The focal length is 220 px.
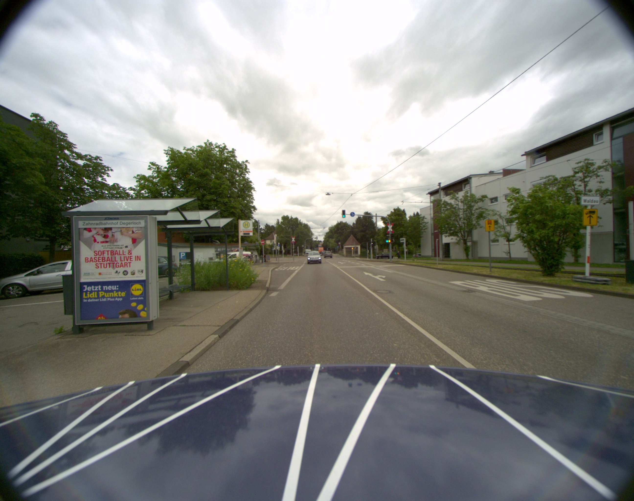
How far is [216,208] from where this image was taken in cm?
2721

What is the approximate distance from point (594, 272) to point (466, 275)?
7.36 metres

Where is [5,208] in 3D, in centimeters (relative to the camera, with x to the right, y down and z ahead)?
(-1391, -196, 990)

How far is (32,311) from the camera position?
6965 mm

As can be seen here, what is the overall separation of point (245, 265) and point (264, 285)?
1.43m

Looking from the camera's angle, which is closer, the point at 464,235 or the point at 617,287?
the point at 617,287

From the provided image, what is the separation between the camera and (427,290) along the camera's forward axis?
916 centimetres

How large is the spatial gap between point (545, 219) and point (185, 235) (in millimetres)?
13691

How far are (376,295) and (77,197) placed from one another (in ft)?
57.6

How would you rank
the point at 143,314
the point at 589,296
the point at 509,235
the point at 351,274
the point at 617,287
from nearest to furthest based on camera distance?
the point at 143,314
the point at 589,296
the point at 617,287
the point at 351,274
the point at 509,235

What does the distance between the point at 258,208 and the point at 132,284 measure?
3450cm

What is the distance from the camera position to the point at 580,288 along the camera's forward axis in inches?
304

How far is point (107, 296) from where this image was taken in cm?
413

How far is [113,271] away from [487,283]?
1310 cm

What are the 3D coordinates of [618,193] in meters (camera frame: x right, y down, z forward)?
(20.48, -4.03, 15.19)

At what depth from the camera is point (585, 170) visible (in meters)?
16.6

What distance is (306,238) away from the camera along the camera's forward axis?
73.2 metres

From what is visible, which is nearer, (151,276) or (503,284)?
(151,276)

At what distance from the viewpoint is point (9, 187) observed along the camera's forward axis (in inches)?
459

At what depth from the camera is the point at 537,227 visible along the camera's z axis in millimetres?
9398

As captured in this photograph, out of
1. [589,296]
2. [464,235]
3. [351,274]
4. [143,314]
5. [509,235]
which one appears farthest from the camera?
[464,235]

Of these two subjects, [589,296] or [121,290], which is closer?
[121,290]

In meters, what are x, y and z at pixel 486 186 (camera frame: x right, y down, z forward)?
(20.82, -8.22, 27.53)
